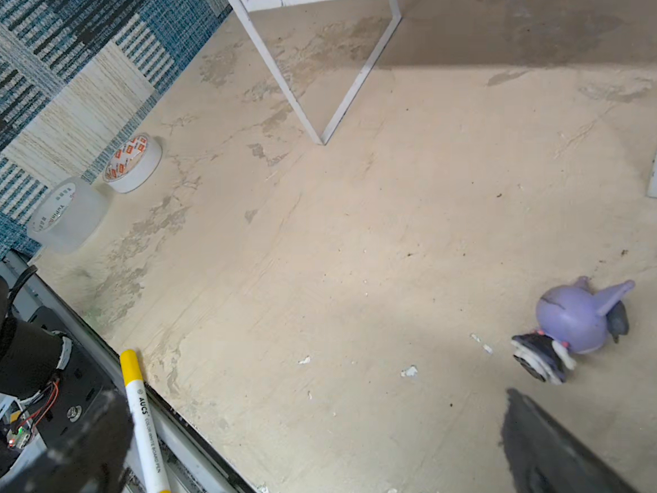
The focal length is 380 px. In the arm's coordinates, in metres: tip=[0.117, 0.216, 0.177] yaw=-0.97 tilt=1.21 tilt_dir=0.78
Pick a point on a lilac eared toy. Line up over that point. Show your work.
Lilac eared toy: at (581, 316)
Spot straight below the gripper: (447, 491)
Error right in the picture ≈ 0.090 m
Error up in the picture ≈ 0.062 m
Picture right, in the arm's axes = (cos(yaw), sin(yaw)) = (cos(-0.97), sin(-0.97)) = (0.565, -0.825)
Picture up, in the arm's axes = (-sin(yaw), cos(yaw)) = (0.825, 0.565)
Move = error right * picture right + error up * picture up = 0.090 * (0.565, -0.825) + 0.062 * (0.825, 0.565) = (0.102, -0.039) m
Target = tip + move = (0.117, 0.216) + (0.102, -0.039) = (0.219, 0.177) m
Distance to move = sqrt(0.102^2 + (-0.039)^2) = 0.109 m
Lined up already (within 0.02 m)? 0.109 >= 0.02, so no
